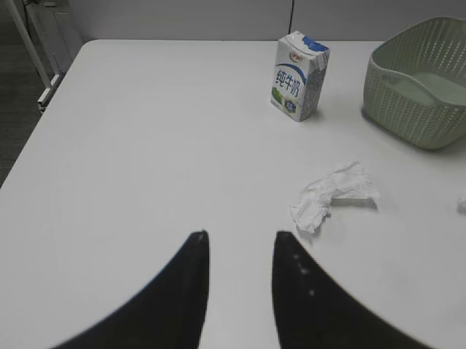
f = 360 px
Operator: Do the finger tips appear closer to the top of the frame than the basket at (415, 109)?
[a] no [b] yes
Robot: [a] no
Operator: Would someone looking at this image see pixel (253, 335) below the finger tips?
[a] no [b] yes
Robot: [b] yes
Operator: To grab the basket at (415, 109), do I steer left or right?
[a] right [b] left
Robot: [a] right
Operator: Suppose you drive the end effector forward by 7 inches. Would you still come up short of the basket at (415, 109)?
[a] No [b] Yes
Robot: [b] Yes
